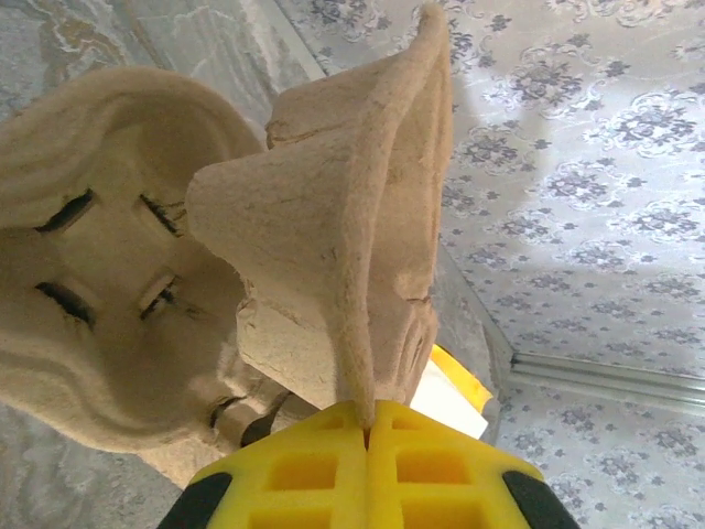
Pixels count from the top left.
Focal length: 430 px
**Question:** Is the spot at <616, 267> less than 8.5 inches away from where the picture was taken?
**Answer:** no

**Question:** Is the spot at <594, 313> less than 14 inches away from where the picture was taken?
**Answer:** no

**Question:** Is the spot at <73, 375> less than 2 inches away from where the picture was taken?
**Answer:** no

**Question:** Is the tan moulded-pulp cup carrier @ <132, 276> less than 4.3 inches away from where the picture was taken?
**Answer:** no

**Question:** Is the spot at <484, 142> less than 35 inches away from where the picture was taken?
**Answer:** yes

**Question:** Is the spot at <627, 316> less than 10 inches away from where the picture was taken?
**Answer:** no

